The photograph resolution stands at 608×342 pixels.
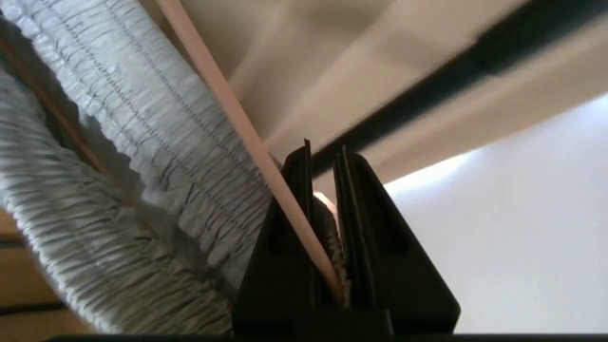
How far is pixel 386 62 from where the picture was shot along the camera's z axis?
592mm

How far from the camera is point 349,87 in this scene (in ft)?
2.166

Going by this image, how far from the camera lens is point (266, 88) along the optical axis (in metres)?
0.625

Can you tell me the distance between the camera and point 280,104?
68.9 cm

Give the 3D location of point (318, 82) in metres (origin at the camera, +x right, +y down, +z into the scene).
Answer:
(0.037, -0.180, 0.622)

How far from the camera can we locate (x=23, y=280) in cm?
74.6

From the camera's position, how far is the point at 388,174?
1.175 metres

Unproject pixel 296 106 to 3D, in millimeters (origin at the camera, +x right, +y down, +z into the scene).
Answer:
(-8, -146, 699)

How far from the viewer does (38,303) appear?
750 millimetres

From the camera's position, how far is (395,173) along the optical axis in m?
1.165

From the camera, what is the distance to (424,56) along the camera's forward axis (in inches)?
23.21
